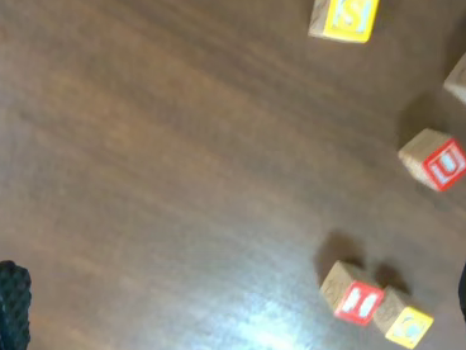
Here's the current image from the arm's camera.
[request] In this wrist-cam shot, is the cube at x=346, y=4 on the left or the right side of the fingers? Format: JSON
[reply] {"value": "right"}
[request] how much further forward from the jaw tips to the cube at x=346, y=4
Report lengths in inches. Format: JSON
[reply] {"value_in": 7.5}
[request] Does the hand have to go higher or lower in its camera image to point at the cube at x=346, y=4? Format: JSON
[reply] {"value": "up"}
